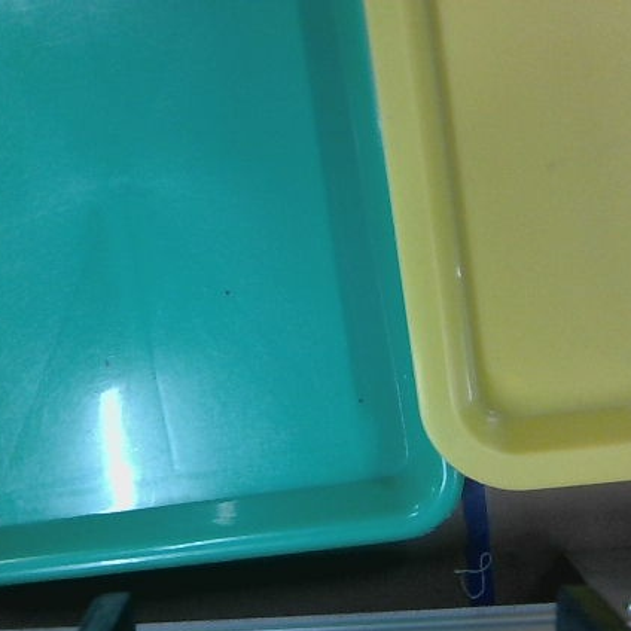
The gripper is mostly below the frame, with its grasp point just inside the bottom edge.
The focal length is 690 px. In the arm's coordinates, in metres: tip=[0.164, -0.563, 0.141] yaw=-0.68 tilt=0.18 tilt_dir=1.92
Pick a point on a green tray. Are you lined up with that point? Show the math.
Green tray: pixel (113, 222)
Going straight down, the gripper lands at: (369, 485)
Gap right in the image ≈ -0.110 m
Gap up in the image ≈ 0.117 m
Image right, in the arm's axes = (cos(yaw), sin(yaw)) = (cos(-0.68), sin(-0.68)) = (0.778, -0.629)
Image up, in the arm's axes = (-sin(yaw), cos(yaw)) = (0.629, 0.778)
Move = gap right × image right + gap up × image up = -0.110 × (0.778, -0.629) + 0.117 × (0.629, 0.778) = (-0.012, 0.160) m
Goal = tip + move = (0.164, -0.563) + (-0.012, 0.160) = (0.152, -0.403) m
Distance to move = √((-0.012)² + 0.160²) = 0.160 m
Lined up (within 0.02 m)? 0.160 ≥ 0.02, so no
